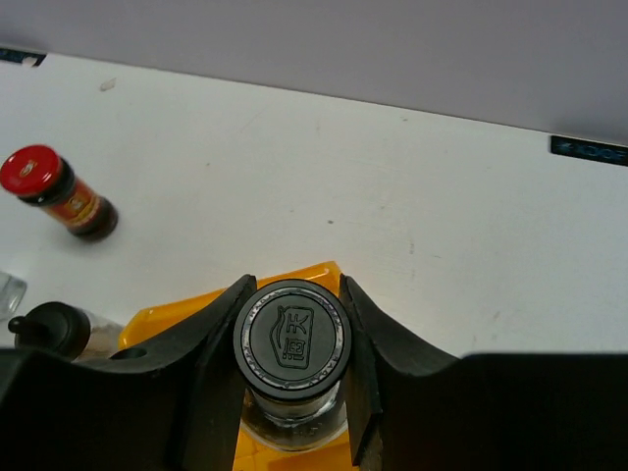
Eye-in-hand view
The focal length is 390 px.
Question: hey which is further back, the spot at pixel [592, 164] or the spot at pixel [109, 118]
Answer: The spot at pixel [109, 118].

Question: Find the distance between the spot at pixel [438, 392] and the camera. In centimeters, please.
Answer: Approx. 4.4 centimetres.

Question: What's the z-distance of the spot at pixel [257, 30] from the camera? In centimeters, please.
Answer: Approx. 54.3 centimetres.

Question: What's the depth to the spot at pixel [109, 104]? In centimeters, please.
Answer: Approx. 64.0 centimetres.

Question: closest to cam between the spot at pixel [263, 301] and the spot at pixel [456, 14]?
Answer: The spot at pixel [263, 301].

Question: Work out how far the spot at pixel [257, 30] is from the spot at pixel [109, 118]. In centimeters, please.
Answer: Approx. 28.7 centimetres.

